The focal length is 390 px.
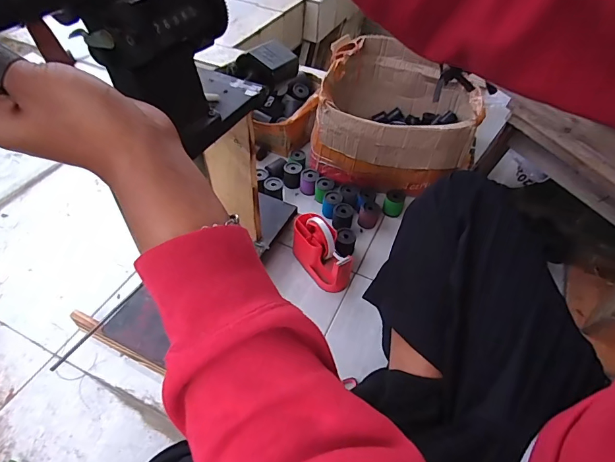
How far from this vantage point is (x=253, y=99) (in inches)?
20.09

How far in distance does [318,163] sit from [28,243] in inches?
25.63

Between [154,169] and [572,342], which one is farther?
[572,342]

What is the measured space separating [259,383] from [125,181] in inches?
5.97

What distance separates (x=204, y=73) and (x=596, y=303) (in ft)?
2.762

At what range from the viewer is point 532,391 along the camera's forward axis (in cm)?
47.1

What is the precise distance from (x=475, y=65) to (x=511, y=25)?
3.2cm

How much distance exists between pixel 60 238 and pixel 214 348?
0.750m

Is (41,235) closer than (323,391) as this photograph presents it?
No

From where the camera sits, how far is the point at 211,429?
0.731ft

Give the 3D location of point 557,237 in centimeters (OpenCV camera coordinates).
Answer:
(56.5, 1.6, 87.2)

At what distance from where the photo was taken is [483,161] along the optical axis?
2.386 feet

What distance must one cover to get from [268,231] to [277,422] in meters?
0.555

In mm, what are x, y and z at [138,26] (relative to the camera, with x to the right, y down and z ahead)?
(-140, -169, 319)

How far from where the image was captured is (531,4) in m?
0.188

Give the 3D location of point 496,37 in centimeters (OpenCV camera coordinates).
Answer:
(10.0, -10.2, 20.4)

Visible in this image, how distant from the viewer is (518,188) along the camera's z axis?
3.008 ft

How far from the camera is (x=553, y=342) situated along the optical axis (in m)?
0.504

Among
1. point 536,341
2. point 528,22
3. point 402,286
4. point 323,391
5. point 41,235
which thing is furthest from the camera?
point 41,235

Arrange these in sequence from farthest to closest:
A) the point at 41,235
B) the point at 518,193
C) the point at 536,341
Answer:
the point at 518,193 → the point at 41,235 → the point at 536,341

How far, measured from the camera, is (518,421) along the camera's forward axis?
44.7 centimetres

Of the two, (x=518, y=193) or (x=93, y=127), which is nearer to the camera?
(x=93, y=127)

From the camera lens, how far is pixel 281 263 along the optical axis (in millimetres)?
811
